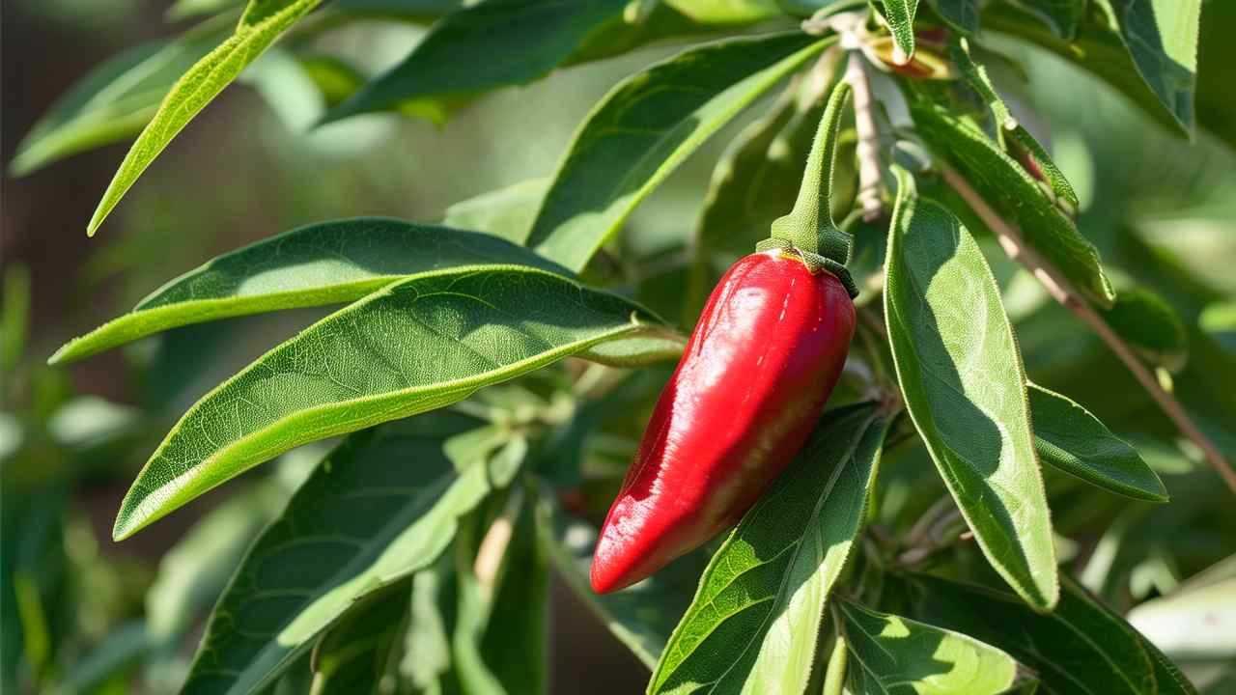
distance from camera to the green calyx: 0.34 meters
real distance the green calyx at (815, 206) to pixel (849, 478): 0.05 meters
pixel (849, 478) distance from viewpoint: 0.33 meters
